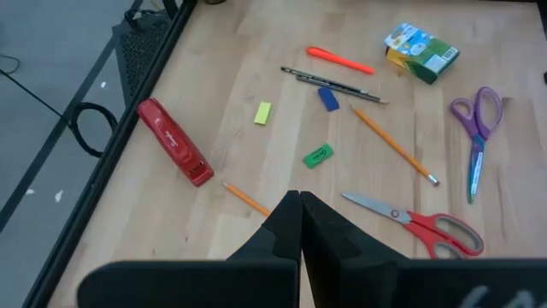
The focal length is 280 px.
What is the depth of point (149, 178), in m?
0.460
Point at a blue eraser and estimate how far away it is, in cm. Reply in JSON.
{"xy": [326, 93], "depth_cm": 49.7}
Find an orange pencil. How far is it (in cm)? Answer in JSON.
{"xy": [382, 133], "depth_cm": 45.4}
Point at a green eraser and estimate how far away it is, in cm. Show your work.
Location: (323, 152)
Edges: (305, 164), (330, 148)
Size in pixels = √((330 - 305)² + (164 - 148)²) = 30 px
Physical size ≈ 4.8 cm
Depth = focal length × physical size / size in pixels = 280 × 4.8 / 30 = 44.8 cm
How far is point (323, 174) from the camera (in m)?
0.437
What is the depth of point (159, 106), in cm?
46.4
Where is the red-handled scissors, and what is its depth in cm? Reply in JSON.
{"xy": [420, 223], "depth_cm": 38.3}
